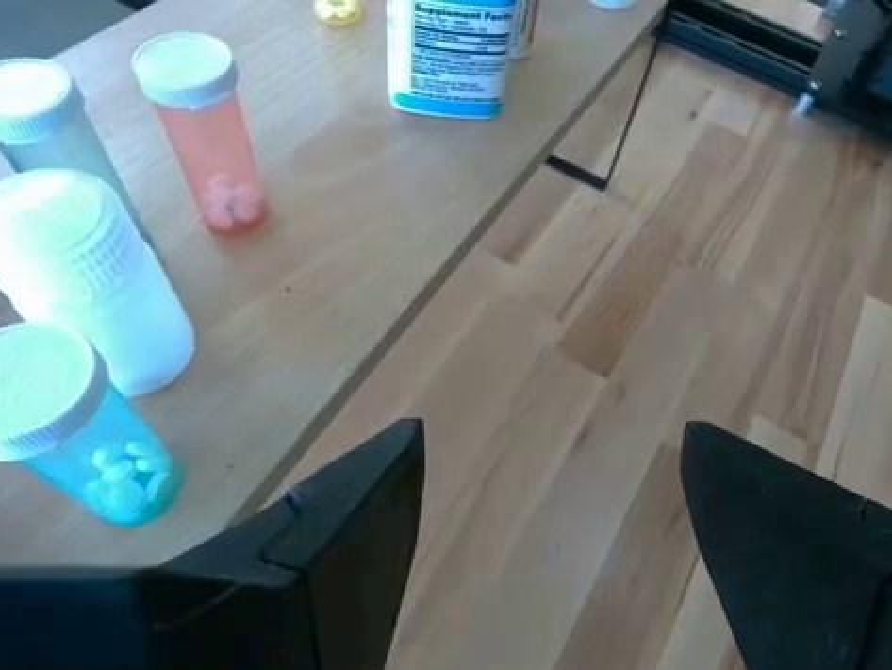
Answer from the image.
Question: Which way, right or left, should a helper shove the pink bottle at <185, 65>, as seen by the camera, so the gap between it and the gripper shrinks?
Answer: right

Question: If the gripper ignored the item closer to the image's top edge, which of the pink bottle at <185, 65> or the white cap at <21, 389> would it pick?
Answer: the white cap

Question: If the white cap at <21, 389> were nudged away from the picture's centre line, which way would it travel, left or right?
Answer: left

